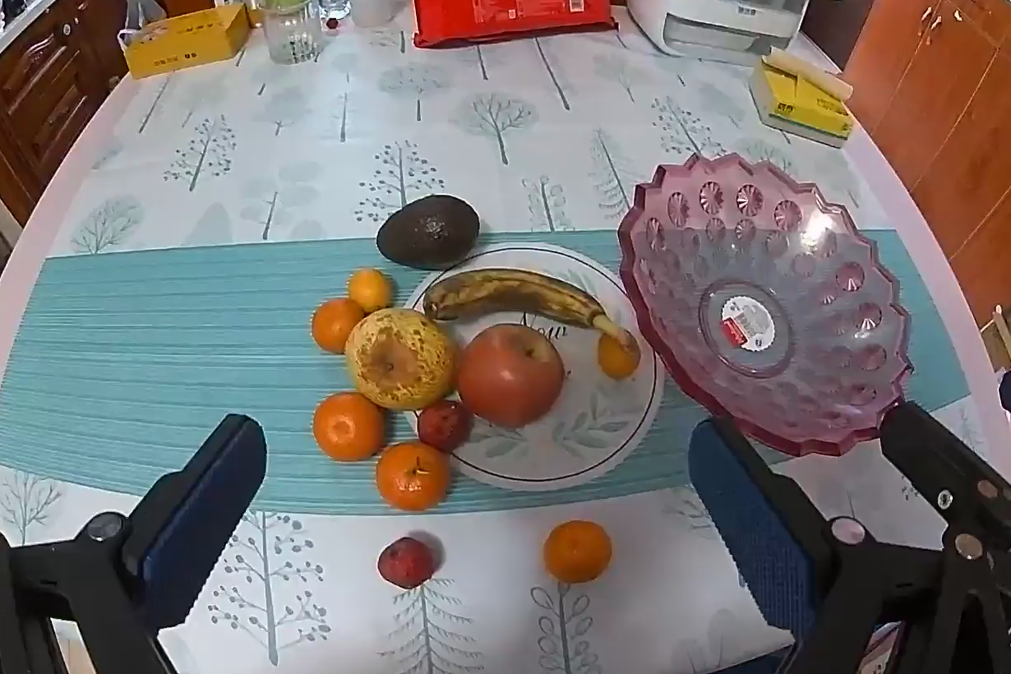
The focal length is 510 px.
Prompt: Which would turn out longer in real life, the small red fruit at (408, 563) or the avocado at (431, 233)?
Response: avocado

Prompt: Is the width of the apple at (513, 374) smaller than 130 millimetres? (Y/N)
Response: Y

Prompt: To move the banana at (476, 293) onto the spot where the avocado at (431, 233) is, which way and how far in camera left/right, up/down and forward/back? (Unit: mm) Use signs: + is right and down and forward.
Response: (-34, -43, +33)

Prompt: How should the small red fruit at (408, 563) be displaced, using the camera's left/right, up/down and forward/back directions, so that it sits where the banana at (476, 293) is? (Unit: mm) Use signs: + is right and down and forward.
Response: (+40, -153, +90)

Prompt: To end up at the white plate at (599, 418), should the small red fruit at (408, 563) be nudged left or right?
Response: right

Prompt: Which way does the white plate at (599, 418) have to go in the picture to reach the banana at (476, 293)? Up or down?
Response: up

